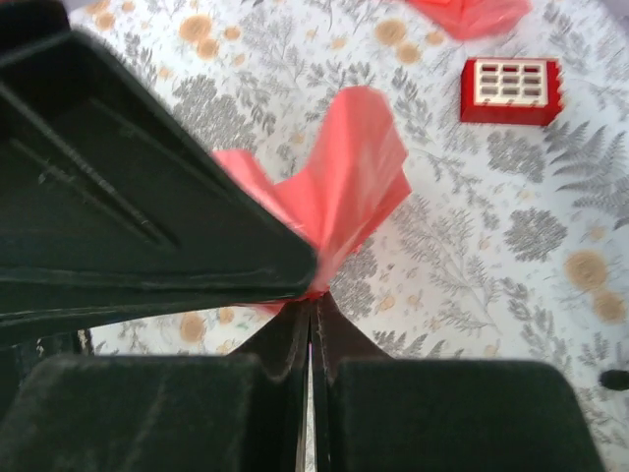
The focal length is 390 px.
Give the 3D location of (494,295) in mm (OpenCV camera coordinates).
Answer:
(184, 56, 393)

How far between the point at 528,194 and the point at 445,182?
0.088 m

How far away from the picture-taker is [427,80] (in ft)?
1.522

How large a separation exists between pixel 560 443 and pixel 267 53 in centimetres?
54.5

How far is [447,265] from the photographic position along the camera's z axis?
0.406 metres

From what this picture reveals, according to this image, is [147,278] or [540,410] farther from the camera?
[147,278]

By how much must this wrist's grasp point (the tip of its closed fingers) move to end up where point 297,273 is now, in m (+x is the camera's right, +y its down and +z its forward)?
(-0.003, -0.011, -0.056)

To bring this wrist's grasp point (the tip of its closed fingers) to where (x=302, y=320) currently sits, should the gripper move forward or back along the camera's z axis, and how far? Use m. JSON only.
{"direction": "back", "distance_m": 0.046}

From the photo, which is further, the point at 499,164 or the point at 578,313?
the point at 499,164

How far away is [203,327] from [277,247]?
1.168 feet

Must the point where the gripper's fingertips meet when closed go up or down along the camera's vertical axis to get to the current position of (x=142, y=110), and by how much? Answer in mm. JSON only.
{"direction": "up", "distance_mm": 51}

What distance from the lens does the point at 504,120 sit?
431mm

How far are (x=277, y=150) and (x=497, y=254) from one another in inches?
10.73

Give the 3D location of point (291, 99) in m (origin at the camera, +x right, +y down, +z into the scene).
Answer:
(-0.029, -0.175, 0.479)

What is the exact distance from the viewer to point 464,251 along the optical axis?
40.7 cm

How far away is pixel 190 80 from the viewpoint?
1.658 ft

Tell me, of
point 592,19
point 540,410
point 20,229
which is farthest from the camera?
point 592,19

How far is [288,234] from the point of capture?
0.319ft

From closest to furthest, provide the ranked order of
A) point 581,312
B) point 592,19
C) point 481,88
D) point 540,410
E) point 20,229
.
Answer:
1. point 540,410
2. point 20,229
3. point 581,312
4. point 481,88
5. point 592,19

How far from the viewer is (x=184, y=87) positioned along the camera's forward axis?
1.653 feet

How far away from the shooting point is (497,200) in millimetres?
417

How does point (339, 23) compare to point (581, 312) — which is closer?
point (581, 312)

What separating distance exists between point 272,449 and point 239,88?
0.501 metres

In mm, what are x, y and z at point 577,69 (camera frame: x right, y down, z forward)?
(306, -199, 445)

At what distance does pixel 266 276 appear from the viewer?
3.53 inches

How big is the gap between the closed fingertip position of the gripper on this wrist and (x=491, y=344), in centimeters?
30.4

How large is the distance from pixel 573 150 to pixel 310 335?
1.475 ft
